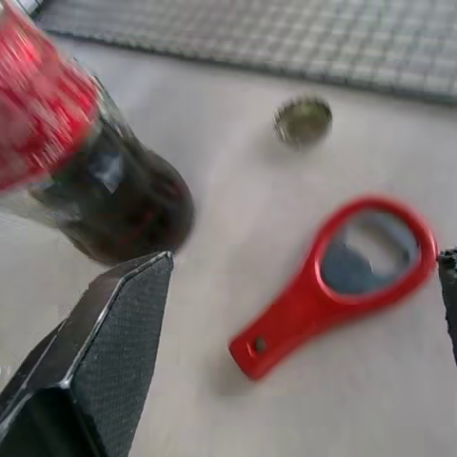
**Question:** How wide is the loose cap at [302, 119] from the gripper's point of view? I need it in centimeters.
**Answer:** about 2.9 cm

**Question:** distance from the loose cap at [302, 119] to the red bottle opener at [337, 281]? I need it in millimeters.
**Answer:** about 86 mm

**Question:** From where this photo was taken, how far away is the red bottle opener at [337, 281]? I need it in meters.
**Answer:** about 0.150 m

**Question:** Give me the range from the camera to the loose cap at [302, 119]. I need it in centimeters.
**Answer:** about 18.9 cm

